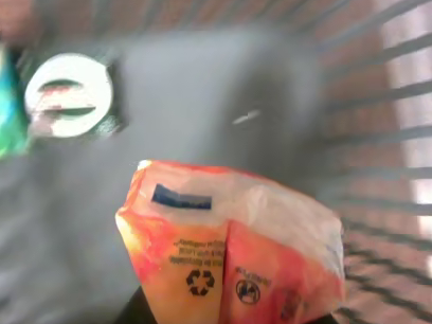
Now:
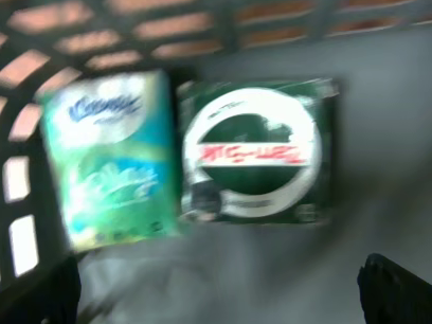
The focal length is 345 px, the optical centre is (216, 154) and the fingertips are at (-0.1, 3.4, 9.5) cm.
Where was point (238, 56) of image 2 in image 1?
[57, 39]
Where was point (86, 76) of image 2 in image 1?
out of view
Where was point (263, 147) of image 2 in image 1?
[77, 92]
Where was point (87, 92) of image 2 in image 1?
out of view
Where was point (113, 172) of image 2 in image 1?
out of view
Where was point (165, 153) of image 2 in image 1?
[12, 98]
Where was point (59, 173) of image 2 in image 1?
out of view
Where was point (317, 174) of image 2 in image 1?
[111, 105]
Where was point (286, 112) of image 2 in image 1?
[91, 71]
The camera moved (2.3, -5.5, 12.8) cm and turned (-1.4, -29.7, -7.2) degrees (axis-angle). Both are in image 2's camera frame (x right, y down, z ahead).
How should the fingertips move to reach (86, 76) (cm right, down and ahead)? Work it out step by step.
Match in image 1: out of view, so can't triangulate
Depth by eye: about 16.6 cm
Right of the camera = (x - centre x) * depth / focal length = (86 - 216) * 16.6 / 345 = -6.3 cm
Down from the camera = (y - centre y) * depth / focal length = (76 - 154) * 16.6 / 345 = -3.8 cm
Offset = (right, down, depth) - fingertips = (-6.3, -3.8, 16.6) - (-0.1, 3.4, 9.5) = (-6.2, -7.2, 7.1) cm
Between the fingers? no
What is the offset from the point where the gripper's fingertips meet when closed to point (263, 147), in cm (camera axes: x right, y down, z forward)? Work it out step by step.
Match in image 1: (77, 92)
Lens distortion: small
With the camera's turn undone = (77, 92) rotated by (1.4, 29.7, 7.2) degrees = (271, 82)
Disparity in y = 82 - 147 = -65 px
Pixels from centre = 82 - 154 = -72 px
Depth = (focal length * move down - pixels from centre * move ahead) / disparity = (345 * (-5.5) - (-72) * 12.8) / (-65) = (-1897.5 - (-921.6)) / (-65) = -975.9 / (-65) = 15.0 cm
Right of the camera = (x - centre x) * depth / focal length = (263 - 216) * 15.0 / 345 = 2.0 cm
Down from the camera = (y - centre y) * depth / focal length = (147 - 154) * 15.0 / 345 = -0.3 cm
Offset = (right, down, depth) - fingertips = (2.0, -0.3, 15.0) - (-0.1, 3.4, 9.5) = (2.1, -3.7, 5.5) cm
Between the fingers? no
